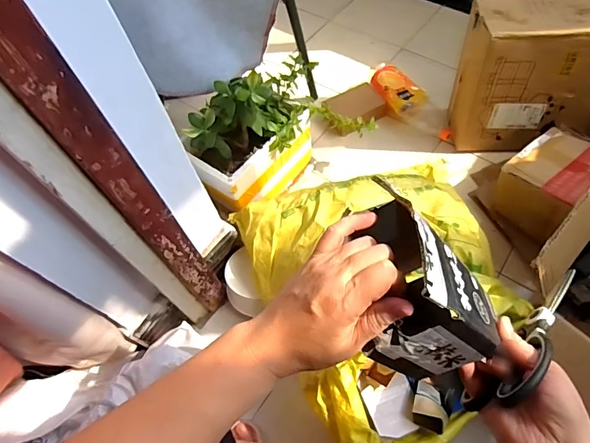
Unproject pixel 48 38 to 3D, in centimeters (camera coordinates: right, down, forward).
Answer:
(-22.7, -17.0, 40.1)

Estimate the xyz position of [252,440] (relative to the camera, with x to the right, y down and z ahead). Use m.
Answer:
(-0.077, 0.406, 0.765)

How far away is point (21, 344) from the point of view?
750 mm

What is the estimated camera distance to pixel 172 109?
1291 mm

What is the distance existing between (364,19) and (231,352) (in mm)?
1445

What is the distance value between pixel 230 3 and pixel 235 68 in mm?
131

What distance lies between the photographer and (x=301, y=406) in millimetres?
809

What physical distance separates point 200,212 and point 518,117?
32.11 inches

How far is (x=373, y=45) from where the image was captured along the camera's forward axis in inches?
54.23

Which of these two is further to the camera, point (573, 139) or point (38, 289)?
point (573, 139)

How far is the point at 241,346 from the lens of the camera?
0.31 meters

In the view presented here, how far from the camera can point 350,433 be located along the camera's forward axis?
0.59 meters

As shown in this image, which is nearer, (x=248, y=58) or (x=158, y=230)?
(x=158, y=230)

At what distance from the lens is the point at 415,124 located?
1.16 meters

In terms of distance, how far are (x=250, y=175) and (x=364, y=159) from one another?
0.39 meters

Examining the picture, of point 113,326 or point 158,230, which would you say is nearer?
point 158,230

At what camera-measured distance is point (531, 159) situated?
0.87 m

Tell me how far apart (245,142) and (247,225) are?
0.21 m

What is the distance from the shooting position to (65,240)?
1.906 ft

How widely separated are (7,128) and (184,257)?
1.178ft

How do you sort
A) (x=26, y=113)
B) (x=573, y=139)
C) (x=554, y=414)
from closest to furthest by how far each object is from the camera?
(x=554, y=414), (x=26, y=113), (x=573, y=139)

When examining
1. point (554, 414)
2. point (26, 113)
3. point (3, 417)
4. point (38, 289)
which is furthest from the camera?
point (3, 417)

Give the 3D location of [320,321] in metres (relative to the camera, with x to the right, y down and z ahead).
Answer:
(0.018, 0.068, 0.278)
